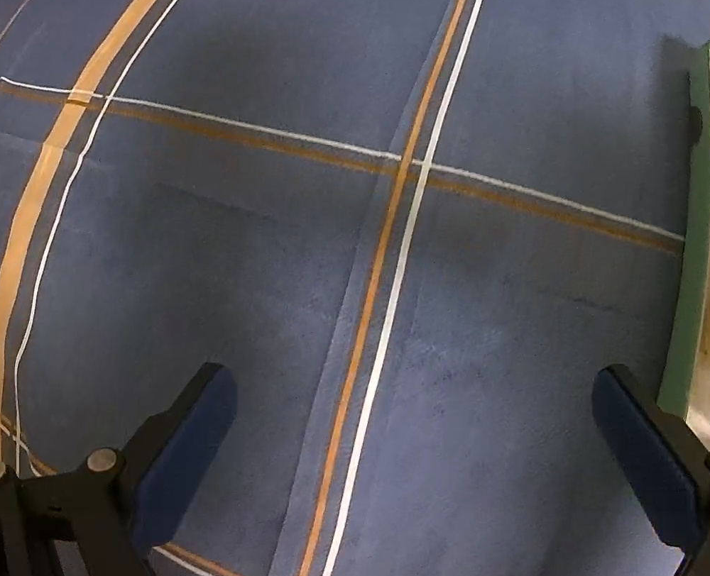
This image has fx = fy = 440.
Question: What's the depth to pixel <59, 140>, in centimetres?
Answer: 22.4 centimetres

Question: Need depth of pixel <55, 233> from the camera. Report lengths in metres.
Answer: 0.212 metres

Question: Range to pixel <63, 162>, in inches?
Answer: 8.7 inches

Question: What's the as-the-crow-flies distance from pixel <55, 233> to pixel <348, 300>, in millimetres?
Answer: 180 millimetres

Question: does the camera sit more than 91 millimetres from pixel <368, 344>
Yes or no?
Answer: yes

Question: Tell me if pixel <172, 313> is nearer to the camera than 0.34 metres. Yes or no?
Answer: yes

